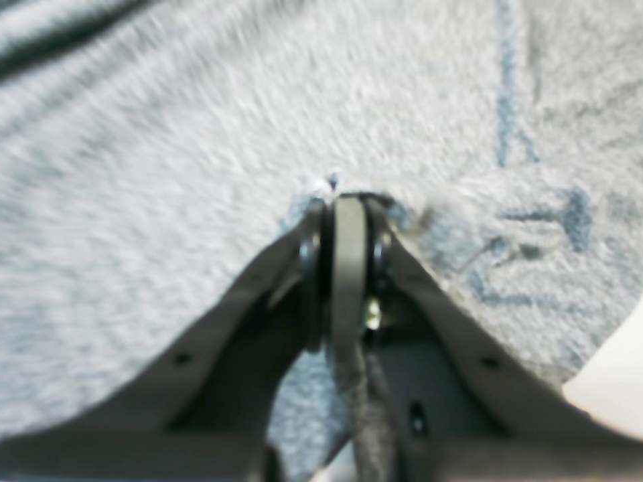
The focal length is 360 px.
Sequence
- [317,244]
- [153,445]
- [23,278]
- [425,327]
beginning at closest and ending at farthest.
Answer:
[153,445]
[425,327]
[317,244]
[23,278]

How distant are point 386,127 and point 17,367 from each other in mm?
173

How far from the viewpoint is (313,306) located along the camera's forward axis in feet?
0.333

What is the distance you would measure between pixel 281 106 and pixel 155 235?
0.078 meters

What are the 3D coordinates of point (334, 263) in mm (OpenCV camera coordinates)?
(4, 6, 100)

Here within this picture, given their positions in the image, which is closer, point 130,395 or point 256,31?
point 130,395

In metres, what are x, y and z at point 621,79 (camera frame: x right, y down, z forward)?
(0.160, -0.086, 0.186)

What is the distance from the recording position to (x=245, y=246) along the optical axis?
15.1 cm

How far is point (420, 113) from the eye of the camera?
170 millimetres

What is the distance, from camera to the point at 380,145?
166mm

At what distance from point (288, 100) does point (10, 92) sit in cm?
11.0

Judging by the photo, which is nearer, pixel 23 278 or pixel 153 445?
pixel 153 445

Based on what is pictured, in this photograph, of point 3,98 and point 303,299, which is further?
point 3,98

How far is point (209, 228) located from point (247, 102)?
5.9 centimetres

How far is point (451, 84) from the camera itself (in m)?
0.174

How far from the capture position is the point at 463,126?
0.562 ft

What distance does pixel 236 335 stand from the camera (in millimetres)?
69

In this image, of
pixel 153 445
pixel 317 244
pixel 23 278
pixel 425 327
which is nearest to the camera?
pixel 153 445

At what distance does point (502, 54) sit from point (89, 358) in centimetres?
22.8

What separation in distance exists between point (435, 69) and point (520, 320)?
12.3cm

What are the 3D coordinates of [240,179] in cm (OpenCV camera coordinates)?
(-3.4, -2.6, 15.6)

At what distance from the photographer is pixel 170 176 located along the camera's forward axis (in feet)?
0.500

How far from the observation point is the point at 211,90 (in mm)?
160
